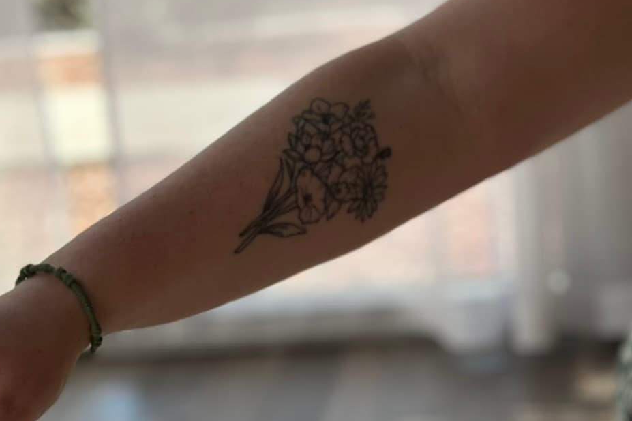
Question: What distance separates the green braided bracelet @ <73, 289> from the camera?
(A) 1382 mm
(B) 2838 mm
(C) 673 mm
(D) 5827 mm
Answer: A

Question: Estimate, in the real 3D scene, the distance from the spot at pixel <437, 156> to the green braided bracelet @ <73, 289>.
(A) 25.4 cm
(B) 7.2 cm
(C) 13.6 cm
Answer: A

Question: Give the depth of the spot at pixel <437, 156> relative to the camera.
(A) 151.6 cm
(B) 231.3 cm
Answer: A

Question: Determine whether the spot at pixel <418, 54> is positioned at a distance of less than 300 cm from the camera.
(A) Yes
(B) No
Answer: A

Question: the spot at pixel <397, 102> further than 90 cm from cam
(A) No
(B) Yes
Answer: B

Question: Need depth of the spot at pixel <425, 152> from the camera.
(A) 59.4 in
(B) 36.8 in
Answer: A

